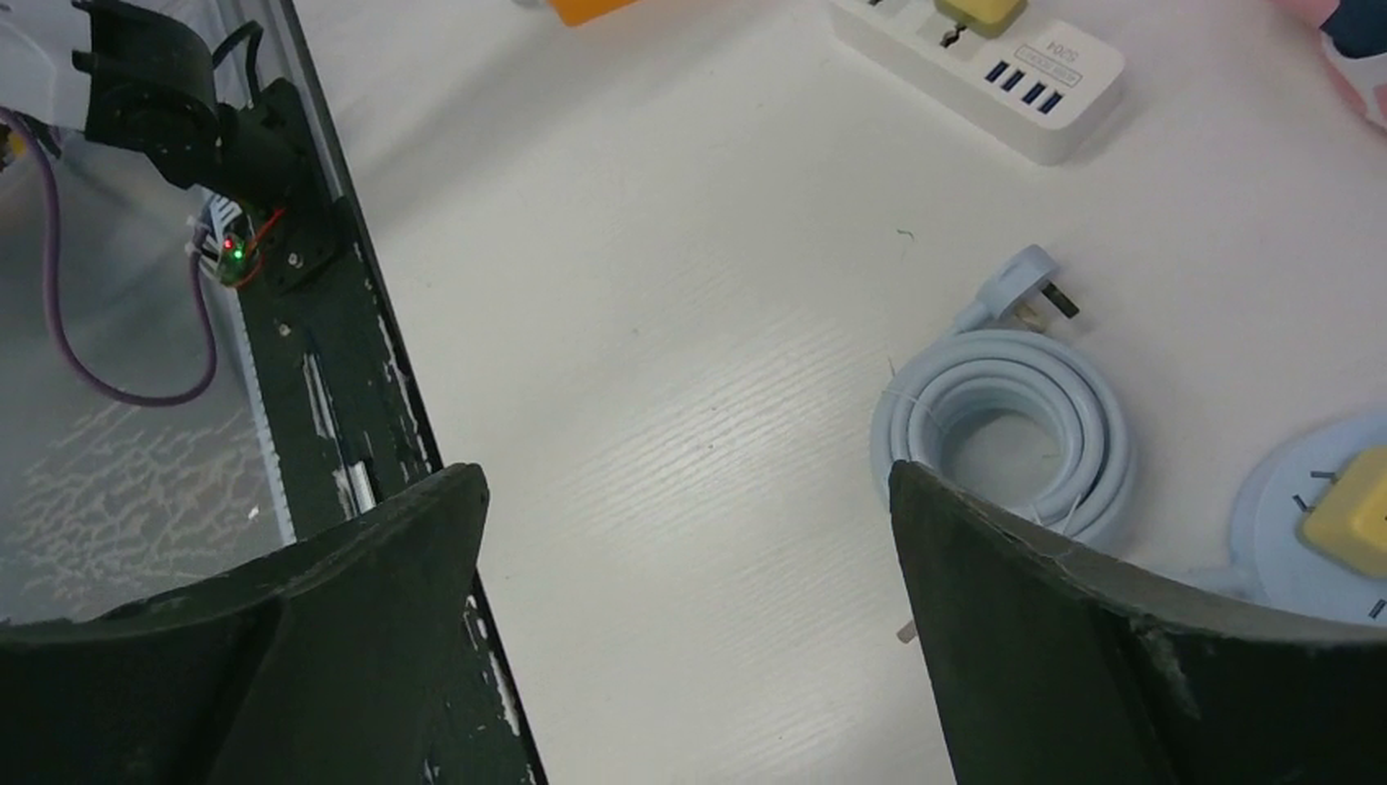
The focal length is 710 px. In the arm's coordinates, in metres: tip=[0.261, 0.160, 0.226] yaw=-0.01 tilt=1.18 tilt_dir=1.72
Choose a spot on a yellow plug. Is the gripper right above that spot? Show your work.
Yellow plug: pixel (1345, 522)
Spot straight below the gripper: (839, 538)
Gap right in the picture ≈ 0.173 m
Gap up in the picture ≈ -0.002 m
Picture right, in the arm's axes = (cos(yaw), sin(yaw)) = (cos(-0.01), sin(-0.01)) = (1.000, -0.010)
Picture up, in the arm's axes = (-sin(yaw), cos(yaw)) = (0.010, 1.000)
Move = gap right × picture right + gap up × picture up = 0.173 × (1.000, -0.010) + (-0.002) × (0.010, 1.000) = (0.173, -0.004) m
Goal = tip + move = (0.261, 0.160) + (0.173, -0.004) = (0.434, 0.156) m
Distance to move = √(0.173² + (-0.004)²) = 0.173 m
Lined up (within 0.02 m)? 0.173 ≥ 0.02, so no
